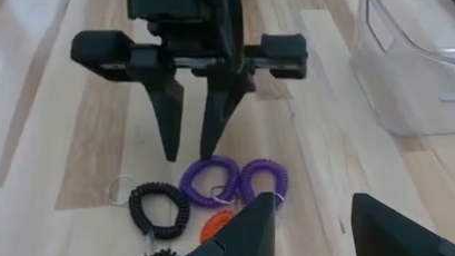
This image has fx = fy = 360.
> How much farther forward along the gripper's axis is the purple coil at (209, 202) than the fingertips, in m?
0.162 m
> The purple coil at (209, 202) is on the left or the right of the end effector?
left
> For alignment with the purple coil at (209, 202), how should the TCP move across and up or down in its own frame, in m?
0.067 m to the left, then 0.091 m down
